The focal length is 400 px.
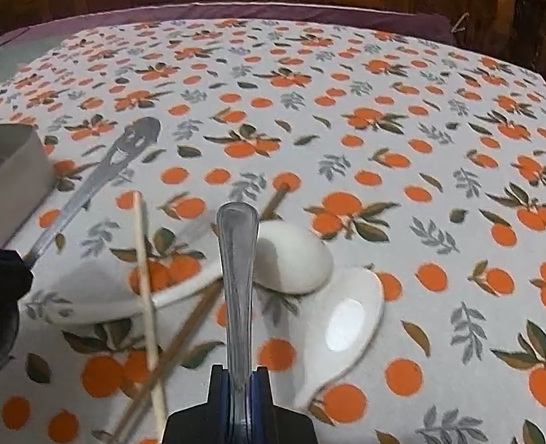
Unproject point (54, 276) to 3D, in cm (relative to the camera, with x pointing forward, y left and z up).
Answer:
(24.1, 14.8, -3.3)

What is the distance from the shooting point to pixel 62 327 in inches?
8.32

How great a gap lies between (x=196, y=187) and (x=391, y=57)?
0.35 m

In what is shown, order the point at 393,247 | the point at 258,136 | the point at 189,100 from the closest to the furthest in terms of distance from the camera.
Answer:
the point at 393,247
the point at 258,136
the point at 189,100

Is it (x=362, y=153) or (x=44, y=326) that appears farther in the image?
(x=362, y=153)

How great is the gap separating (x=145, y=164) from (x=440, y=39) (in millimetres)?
871

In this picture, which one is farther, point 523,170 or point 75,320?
point 523,170

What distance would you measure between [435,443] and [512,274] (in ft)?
0.43

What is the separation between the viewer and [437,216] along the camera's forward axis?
0.27 meters

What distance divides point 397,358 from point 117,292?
16.9 cm

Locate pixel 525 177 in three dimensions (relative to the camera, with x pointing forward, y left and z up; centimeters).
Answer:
(30.8, -22.8, 4.8)

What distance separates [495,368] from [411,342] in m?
0.05

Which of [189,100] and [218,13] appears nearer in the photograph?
[189,100]

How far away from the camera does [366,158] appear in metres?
0.32

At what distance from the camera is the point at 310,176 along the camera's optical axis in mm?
302

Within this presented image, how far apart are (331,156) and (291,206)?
70 mm

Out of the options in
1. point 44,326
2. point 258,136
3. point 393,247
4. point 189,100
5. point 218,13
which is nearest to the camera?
point 44,326

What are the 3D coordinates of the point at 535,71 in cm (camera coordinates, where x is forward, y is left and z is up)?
(66.4, -55.4, 33.8)

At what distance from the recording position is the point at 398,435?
0.17 metres

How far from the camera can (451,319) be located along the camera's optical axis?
0.21 metres

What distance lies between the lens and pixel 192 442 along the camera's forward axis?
80 mm

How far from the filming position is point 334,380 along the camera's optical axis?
18.7 centimetres

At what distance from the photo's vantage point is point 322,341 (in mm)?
200
